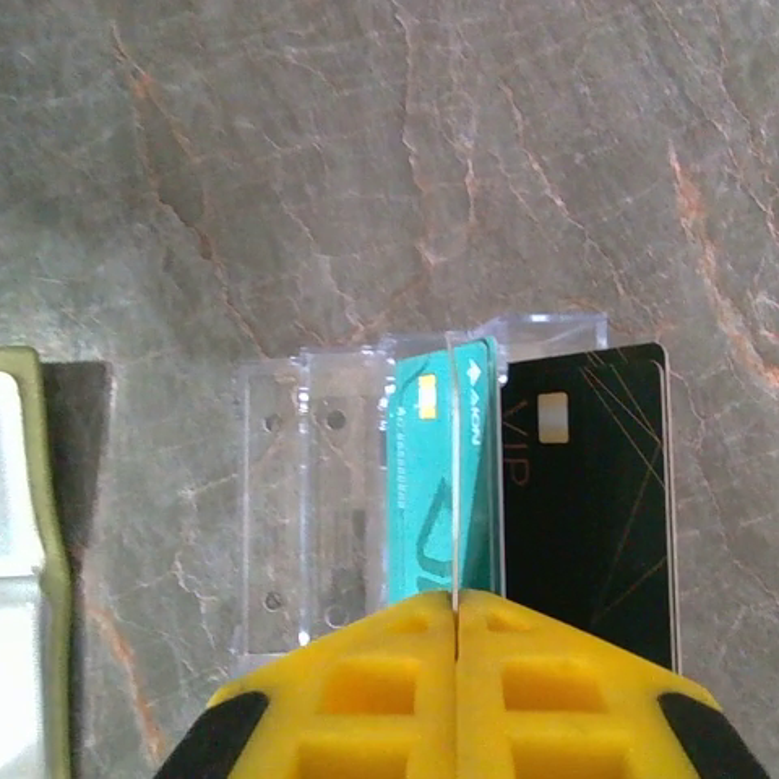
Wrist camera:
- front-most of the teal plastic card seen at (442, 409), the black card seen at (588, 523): the black card
